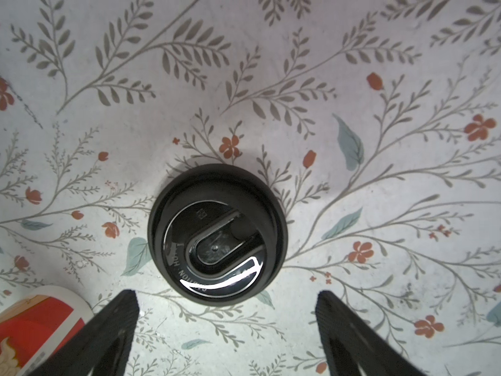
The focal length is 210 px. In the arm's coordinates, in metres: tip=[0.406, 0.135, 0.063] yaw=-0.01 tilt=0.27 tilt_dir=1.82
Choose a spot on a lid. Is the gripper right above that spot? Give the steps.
Lid: pixel (217, 234)
Where the gripper would land: (231, 263)
Offset right in the image ≈ -0.008 m
Offset up in the image ≈ 0.016 m
Image right, in the arm's axes = (cos(yaw), sin(yaw)) = (cos(-0.01), sin(-0.01)) = (1.000, -0.010)
Image up, in the arm's axes = (-sin(yaw), cos(yaw)) = (0.010, 1.000)
Move = offset right · image right + offset up · image up = -0.008 · (1.000, -0.010) + 0.016 · (0.010, 1.000) = (-0.008, 0.016) m
New position = tip + move = (0.406, 0.135) + (-0.008, 0.016) = (0.398, 0.151) m
Length of the move = √((-0.008)² + 0.016²) = 0.018 m
Lined up (within 0.02 m)? 0.018 < 0.02, so yes
